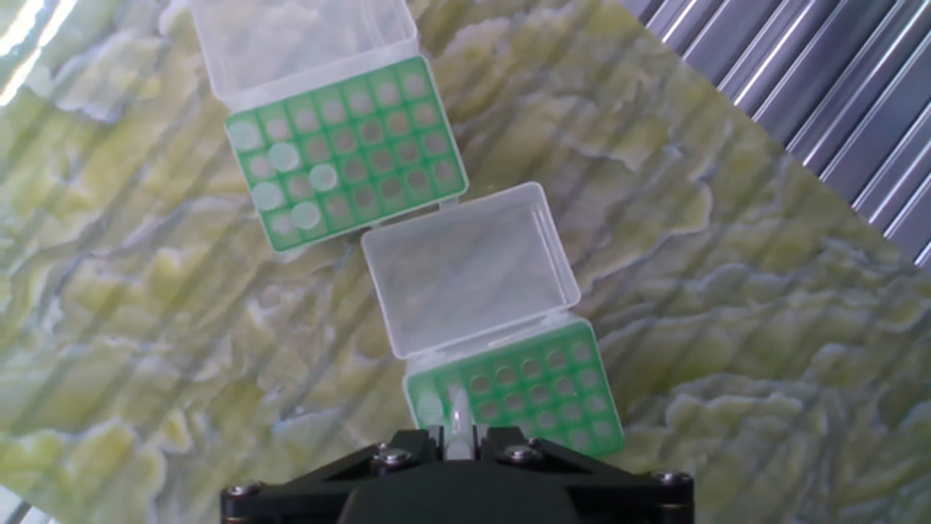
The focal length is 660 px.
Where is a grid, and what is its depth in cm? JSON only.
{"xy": [346, 153], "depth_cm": 38.5}
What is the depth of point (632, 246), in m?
0.547
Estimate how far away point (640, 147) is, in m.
0.540
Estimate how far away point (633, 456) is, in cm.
56.6
